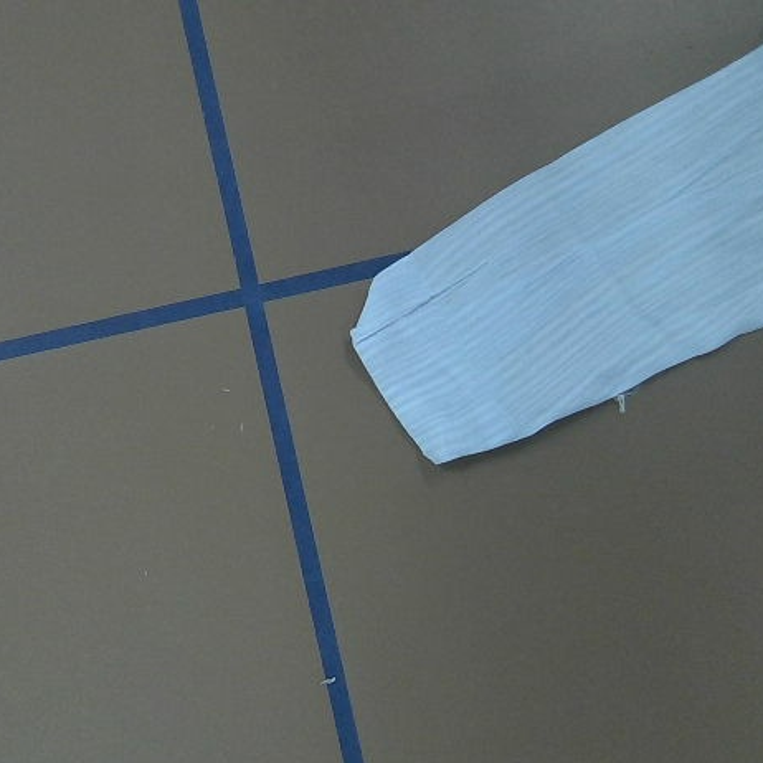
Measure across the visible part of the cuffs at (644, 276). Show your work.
Real size ≈ 12.5 cm
Opposite edges: (568, 153), (694, 357)
Size in pixels = √((694 − 568)² + (357 − 153)²) = 240 px
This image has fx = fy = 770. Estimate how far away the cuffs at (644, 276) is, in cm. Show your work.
Depth = focal length × real size / size in pixels = 770 × 12.5 / 240 = 40.1 cm
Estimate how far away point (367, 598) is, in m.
0.396
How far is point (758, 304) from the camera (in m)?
0.396
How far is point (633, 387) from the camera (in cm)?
39.5
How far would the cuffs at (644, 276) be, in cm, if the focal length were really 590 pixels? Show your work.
Depth = focal length × real size / size in pixels = 590 × 12.5 / 240 = 30.7 cm
